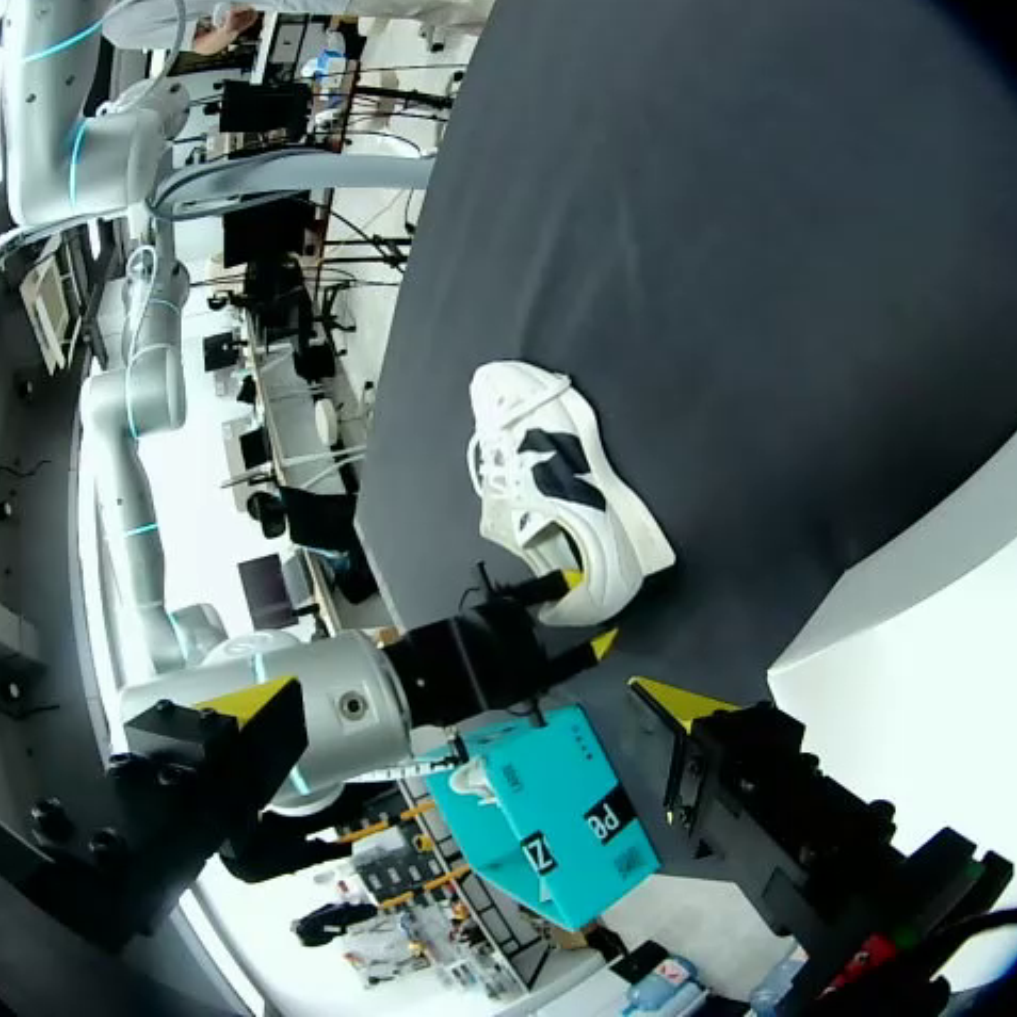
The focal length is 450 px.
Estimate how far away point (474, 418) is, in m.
0.594
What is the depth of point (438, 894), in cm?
216.2
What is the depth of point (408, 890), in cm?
210.9
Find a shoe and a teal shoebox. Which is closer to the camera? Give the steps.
Shoe: at (561, 510), depth: about 36.0 cm
Teal shoebox: at (561, 841), depth: about 43.2 cm
Compare the depths: 36.0 < 43.2
Answer: shoe
